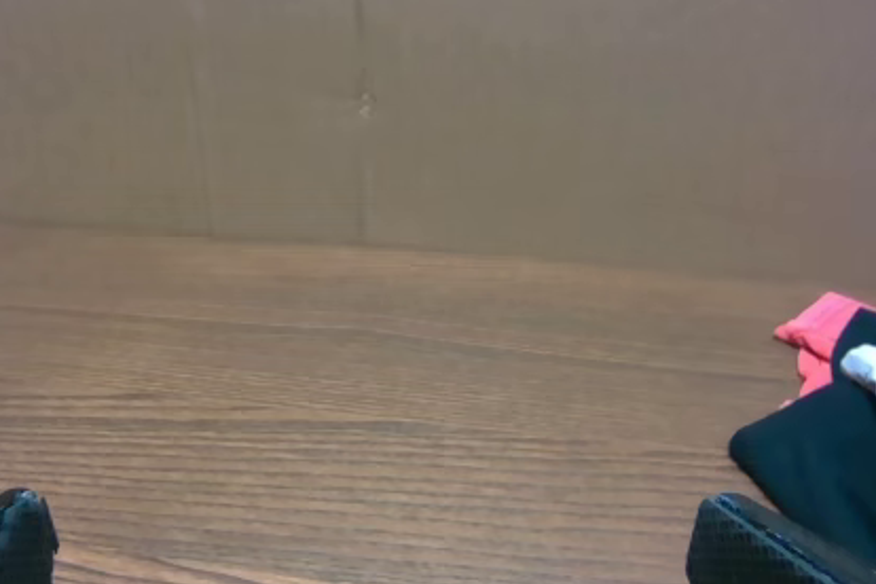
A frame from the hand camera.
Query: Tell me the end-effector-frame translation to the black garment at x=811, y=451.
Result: 23.2 cm to the right; 16.3 cm down; 22.0 cm forward
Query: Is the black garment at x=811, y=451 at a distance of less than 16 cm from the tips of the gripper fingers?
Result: nope
